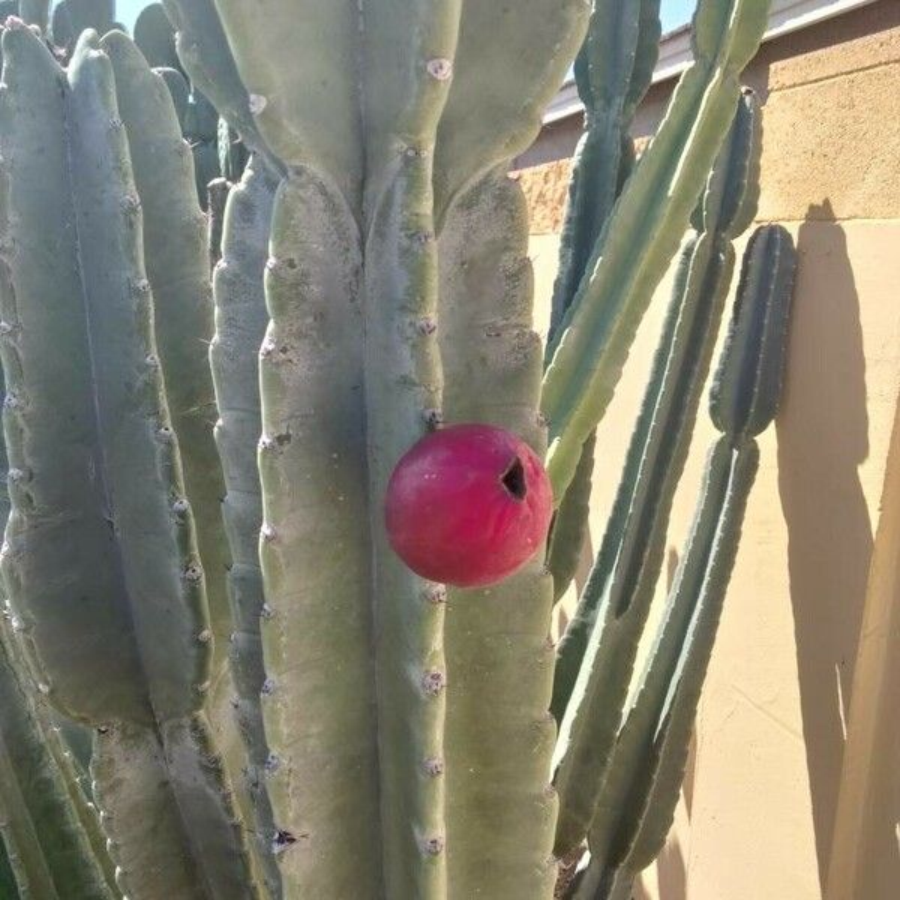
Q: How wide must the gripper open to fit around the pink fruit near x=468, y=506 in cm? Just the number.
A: 6.0
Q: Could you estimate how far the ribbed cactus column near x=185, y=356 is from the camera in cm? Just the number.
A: 82.9
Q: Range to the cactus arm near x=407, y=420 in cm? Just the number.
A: 60.9
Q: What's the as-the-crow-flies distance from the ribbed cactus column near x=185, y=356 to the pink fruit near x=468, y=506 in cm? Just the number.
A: 30.5
